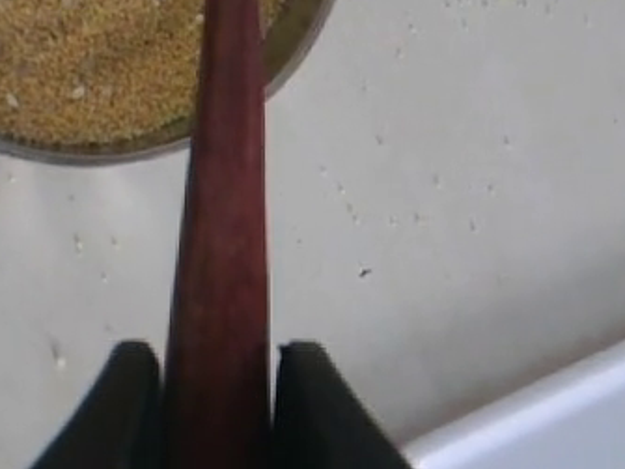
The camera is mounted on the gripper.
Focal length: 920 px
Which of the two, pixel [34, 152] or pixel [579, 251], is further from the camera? Pixel [579, 251]
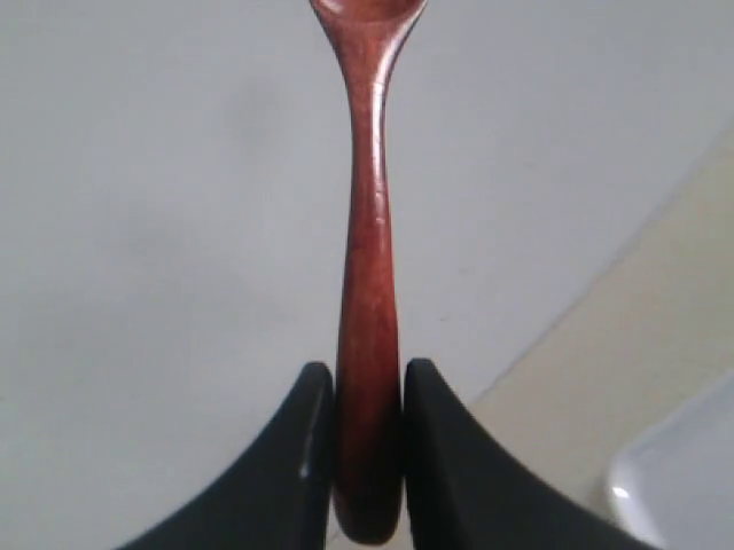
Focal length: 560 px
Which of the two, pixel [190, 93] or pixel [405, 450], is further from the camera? Pixel [190, 93]
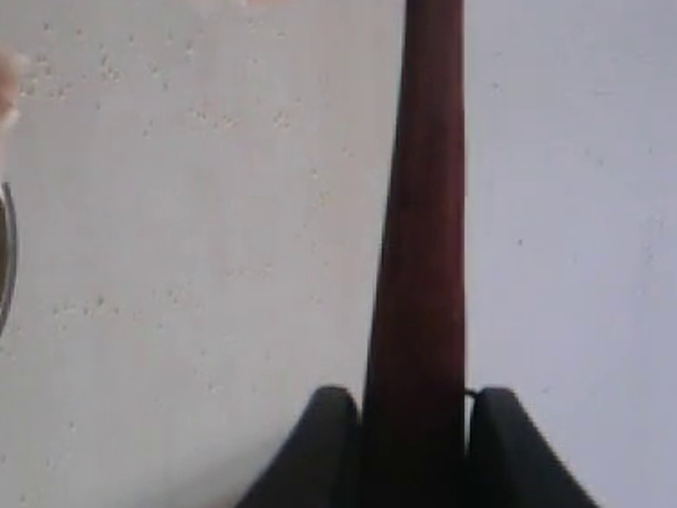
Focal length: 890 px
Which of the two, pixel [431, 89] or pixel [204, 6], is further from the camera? Pixel [204, 6]
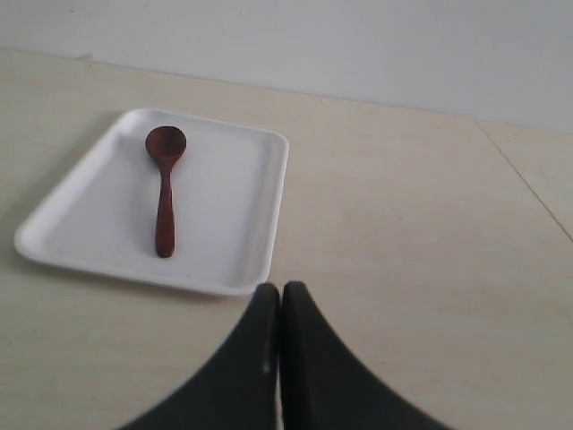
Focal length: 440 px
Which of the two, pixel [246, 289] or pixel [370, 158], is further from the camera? Pixel [370, 158]
